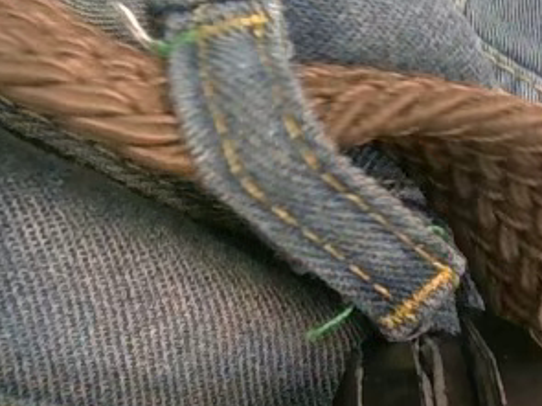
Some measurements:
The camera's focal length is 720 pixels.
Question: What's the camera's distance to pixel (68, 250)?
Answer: Approximately 8.3 centimeters.

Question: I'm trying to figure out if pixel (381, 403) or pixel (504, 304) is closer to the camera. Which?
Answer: pixel (381, 403)

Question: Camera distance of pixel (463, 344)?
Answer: 8.1 centimeters, roughly.

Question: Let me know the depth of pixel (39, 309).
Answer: Maybe 8.1 centimeters.

